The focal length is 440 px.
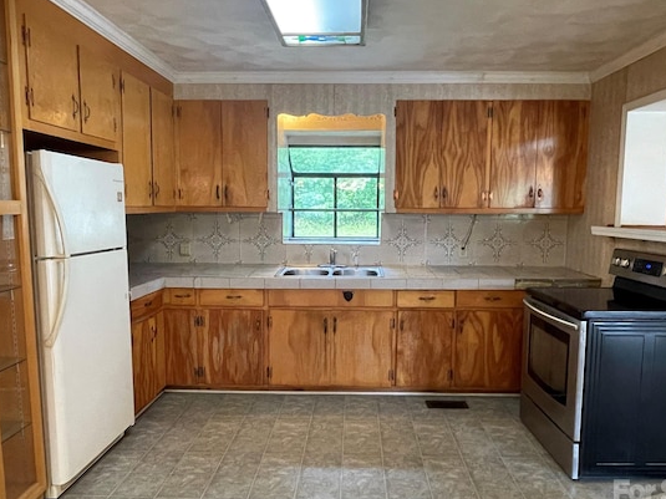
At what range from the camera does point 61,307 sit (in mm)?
2034

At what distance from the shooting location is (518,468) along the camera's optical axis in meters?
2.35

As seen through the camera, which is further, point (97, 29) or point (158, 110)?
point (158, 110)

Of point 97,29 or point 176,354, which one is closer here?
point 97,29

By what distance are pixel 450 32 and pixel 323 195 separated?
1.84 meters

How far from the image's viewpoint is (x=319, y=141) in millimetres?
4002

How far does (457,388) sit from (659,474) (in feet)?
4.28

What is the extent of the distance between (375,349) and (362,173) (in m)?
1.64

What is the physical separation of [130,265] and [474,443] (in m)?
3.00

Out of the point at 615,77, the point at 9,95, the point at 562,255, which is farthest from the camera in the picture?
the point at 562,255

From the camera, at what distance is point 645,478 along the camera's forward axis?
2221mm

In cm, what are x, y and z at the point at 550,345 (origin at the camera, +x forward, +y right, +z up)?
(251, 126, -55)

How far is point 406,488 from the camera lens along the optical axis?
2191 mm

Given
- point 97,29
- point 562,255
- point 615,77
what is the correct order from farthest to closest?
1. point 562,255
2. point 615,77
3. point 97,29

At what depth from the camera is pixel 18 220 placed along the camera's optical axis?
1.92 meters

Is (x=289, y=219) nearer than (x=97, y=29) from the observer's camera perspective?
No

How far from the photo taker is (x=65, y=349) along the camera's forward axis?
6.83 feet

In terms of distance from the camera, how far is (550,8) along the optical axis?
2.23 metres

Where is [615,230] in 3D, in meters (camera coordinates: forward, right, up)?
(2.81, 1.83, 0.12)

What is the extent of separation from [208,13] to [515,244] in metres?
2.90

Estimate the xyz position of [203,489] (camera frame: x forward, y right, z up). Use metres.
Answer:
(2.20, -0.64, -1.20)

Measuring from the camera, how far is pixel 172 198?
350 centimetres

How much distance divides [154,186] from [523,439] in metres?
2.98
